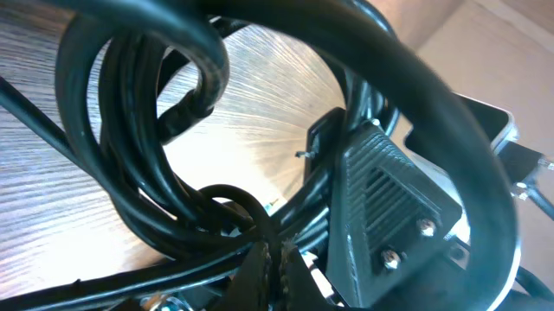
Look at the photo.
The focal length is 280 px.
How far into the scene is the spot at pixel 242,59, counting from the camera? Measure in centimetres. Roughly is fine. 17
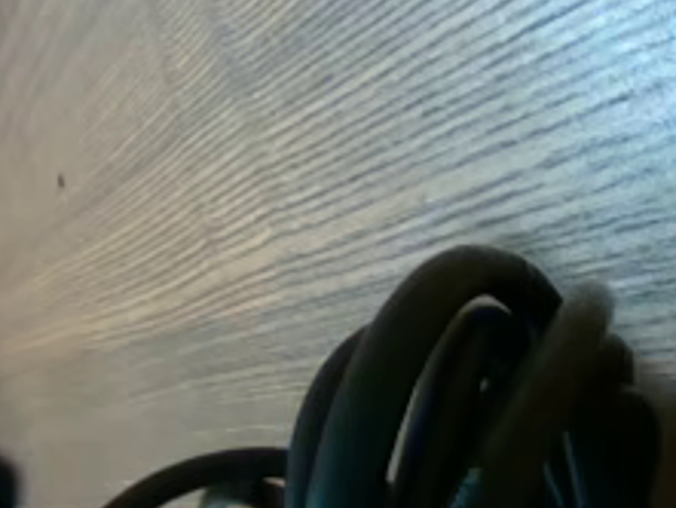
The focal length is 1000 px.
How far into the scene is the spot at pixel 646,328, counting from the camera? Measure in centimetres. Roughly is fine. 15
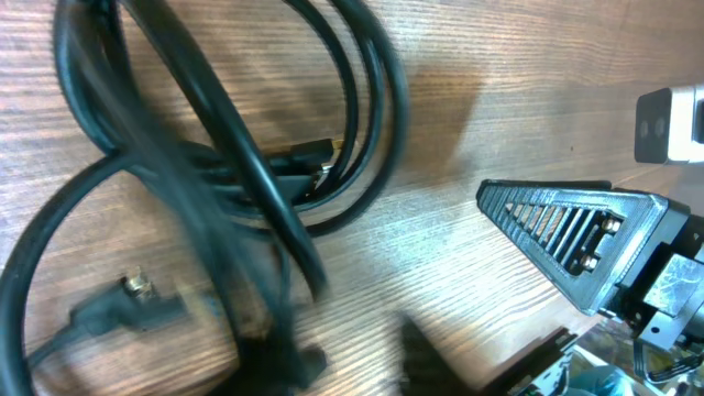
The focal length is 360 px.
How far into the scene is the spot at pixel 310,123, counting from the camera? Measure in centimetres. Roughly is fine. 18
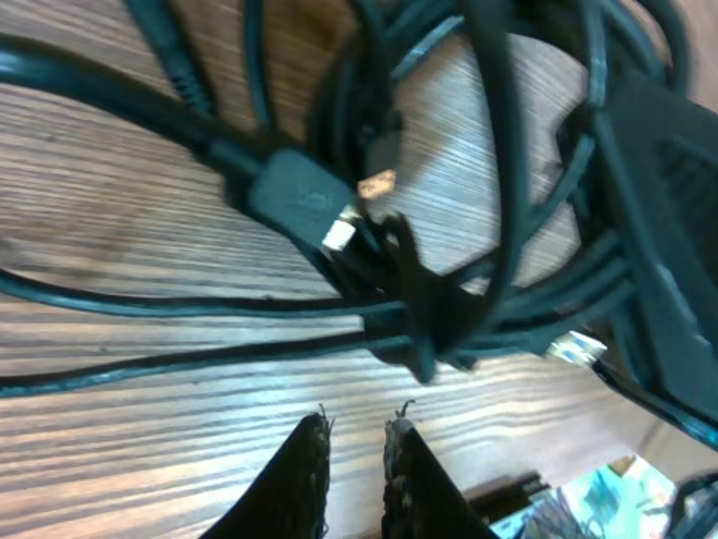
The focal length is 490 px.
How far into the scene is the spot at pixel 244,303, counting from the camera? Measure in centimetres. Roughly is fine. 18
